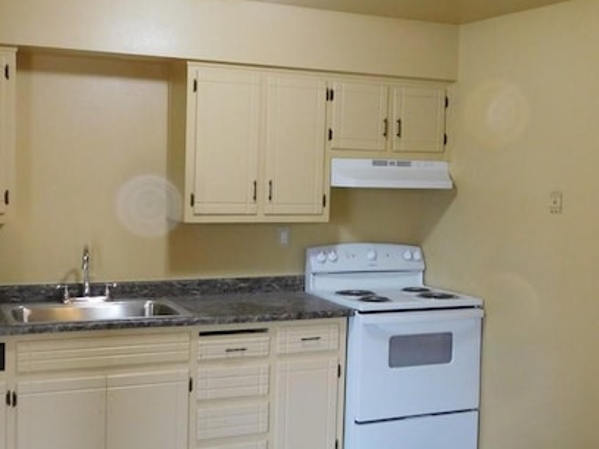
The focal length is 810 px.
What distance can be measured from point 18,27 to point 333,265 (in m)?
2.09

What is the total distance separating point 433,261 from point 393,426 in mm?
1103

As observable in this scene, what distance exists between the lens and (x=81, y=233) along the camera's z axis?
163 inches

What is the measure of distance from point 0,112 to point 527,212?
2.55 meters

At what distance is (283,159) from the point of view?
4222 mm

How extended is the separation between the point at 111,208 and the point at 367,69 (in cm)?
153

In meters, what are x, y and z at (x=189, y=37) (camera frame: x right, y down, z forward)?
(-0.53, -0.90, 3.91)

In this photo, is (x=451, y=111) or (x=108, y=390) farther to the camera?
(x=451, y=111)

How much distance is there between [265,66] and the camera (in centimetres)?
412

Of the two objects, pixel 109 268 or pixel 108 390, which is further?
pixel 109 268

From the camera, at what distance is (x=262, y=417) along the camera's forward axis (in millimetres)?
3939

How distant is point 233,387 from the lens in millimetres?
3860

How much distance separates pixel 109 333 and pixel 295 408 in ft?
3.36

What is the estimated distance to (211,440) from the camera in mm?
3826

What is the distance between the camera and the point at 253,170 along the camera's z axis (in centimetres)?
416

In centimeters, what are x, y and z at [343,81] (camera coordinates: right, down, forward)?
(23, -76, 433)

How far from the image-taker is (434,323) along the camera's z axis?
4212 millimetres

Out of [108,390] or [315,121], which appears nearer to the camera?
[108,390]

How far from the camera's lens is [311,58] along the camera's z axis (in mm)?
4185

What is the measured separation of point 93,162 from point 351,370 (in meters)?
1.69

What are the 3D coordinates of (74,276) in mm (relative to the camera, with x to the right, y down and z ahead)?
(-1147, 262, 4127)
